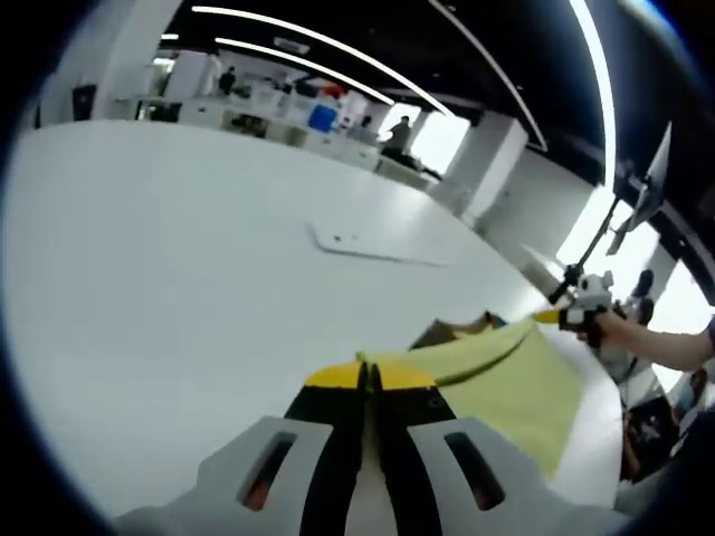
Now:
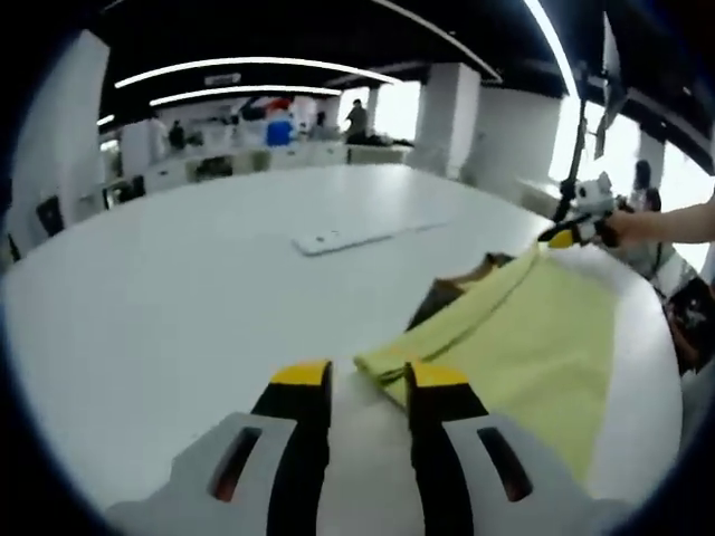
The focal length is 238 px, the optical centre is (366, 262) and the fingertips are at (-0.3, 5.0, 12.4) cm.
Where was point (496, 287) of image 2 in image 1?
[487, 345]
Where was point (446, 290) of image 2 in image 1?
[442, 333]
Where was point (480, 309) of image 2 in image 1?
[468, 360]
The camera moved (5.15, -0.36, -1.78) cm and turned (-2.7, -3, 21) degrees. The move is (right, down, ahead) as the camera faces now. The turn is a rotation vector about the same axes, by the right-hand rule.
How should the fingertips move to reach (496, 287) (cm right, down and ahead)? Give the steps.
In image 1: (487, 345)
Lens distortion: too large to triangulate
Depth ≈ 24.5 cm
Right of the camera ≈ 15.0 cm
Down from the camera ≈ 2.9 cm
Offset = (right, down, depth) − fingertips = (15.0, 2.9, 24.5) − (-0.3, 5.0, 12.4) = (15.3, -2.1, 12.1) cm
Between the fingers? no
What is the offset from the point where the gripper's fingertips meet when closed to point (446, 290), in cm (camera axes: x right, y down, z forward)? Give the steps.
In image 1: (442, 333)
Lens distortion: too large to triangulate
Depth ≈ 23.9 cm
Right of the camera ≈ 8.3 cm
Down from the camera ≈ 3.0 cm
Offset = (right, down, depth) − fingertips = (8.3, 3.0, 23.9) − (-0.3, 5.0, 12.4) = (8.6, -2.0, 11.5) cm
Between the fingers? no
